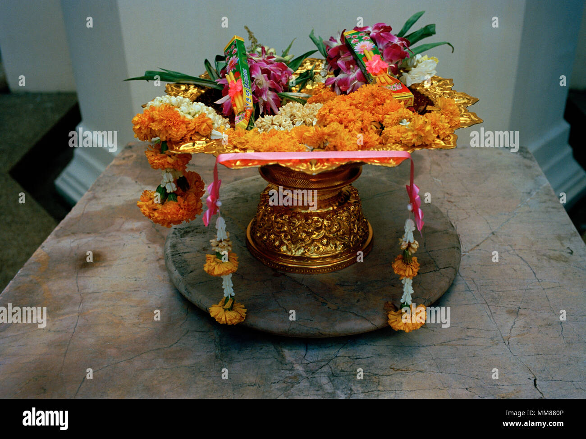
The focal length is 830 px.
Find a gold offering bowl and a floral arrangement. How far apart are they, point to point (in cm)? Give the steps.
Gold offering bowl: at (332, 187), depth ≈ 106.7 cm
Floral arrangement: at (295, 126), depth ≈ 102.1 cm
Gap across the image ≈ 8.7 cm
Depth gap = 106.7 - 102.1 = 4.6 cm
Straight-line distance = √(gap across the image² + depth gap²) = √(8.7² + 4.6²) = 9.8 cm
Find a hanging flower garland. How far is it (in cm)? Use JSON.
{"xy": [408, 268], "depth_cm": 95.3}
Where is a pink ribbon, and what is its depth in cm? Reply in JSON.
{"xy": [309, 156], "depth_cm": 91.2}
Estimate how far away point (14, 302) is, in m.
1.095
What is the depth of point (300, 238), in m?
1.091
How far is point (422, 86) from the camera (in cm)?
117.7
